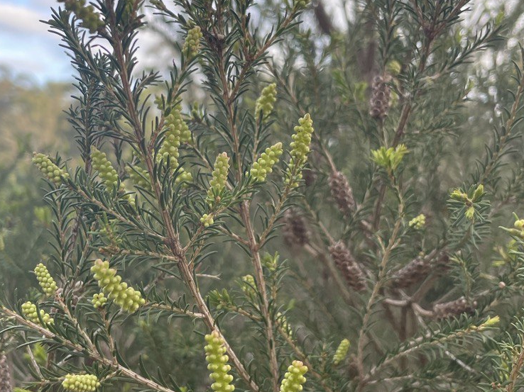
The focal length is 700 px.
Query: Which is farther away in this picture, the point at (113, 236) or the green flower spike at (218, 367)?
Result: point at (113, 236)
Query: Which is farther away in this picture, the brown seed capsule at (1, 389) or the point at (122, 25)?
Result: brown seed capsule at (1, 389)
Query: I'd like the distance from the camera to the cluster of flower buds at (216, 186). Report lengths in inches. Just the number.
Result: 12.1
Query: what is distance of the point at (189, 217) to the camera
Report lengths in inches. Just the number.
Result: 12.9
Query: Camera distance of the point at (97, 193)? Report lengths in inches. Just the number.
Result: 12.7
